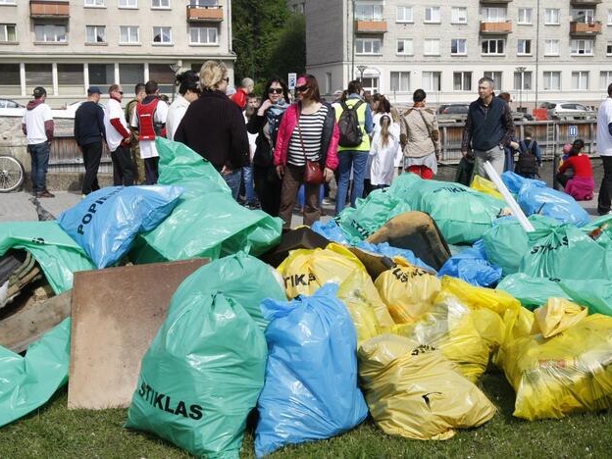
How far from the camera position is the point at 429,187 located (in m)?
7.35

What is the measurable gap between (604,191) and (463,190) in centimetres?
455

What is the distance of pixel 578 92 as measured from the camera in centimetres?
6699

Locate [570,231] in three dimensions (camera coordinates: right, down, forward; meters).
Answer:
(1.85, 0.02, 5.88)

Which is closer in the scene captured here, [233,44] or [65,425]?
[65,425]

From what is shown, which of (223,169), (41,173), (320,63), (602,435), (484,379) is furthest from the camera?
(320,63)

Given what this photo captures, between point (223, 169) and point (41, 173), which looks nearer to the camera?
point (223, 169)

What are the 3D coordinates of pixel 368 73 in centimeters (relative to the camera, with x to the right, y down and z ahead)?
(460, -1156, 6241)

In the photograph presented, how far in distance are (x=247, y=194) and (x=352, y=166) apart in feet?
6.30

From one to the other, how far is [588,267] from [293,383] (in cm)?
265

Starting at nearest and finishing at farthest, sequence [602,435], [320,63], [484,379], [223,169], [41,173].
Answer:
[602,435], [484,379], [223,169], [41,173], [320,63]

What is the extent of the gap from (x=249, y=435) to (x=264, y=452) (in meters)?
0.23

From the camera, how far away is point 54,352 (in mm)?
4534

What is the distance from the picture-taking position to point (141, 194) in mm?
5312

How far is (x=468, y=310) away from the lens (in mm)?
4531

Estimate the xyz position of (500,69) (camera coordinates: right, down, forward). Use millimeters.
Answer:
(15250, -12563, 65898)

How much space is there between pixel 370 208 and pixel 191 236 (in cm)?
220

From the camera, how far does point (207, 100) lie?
24.7ft

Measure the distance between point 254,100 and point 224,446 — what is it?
7415 mm

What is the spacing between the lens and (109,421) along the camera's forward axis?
4.16m

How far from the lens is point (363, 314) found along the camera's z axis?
4521 millimetres

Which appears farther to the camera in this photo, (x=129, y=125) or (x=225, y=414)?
(x=129, y=125)

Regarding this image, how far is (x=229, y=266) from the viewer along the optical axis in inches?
175
